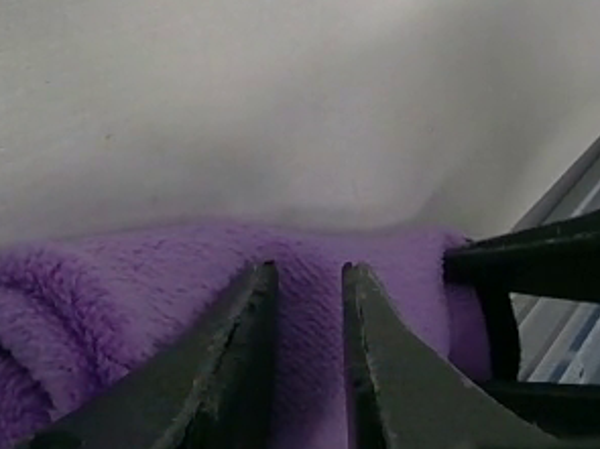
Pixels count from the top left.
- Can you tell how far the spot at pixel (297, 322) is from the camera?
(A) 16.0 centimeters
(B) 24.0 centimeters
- A
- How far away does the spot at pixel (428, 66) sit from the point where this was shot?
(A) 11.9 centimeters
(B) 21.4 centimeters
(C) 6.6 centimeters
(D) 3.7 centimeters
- B
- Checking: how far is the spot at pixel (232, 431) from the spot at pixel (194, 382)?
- 0.8 centimeters.
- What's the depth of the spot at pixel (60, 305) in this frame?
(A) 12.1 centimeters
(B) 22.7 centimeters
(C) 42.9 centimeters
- A
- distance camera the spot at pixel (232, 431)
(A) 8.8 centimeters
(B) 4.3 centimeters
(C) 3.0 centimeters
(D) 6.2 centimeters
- A
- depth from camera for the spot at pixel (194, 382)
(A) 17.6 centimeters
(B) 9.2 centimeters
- B
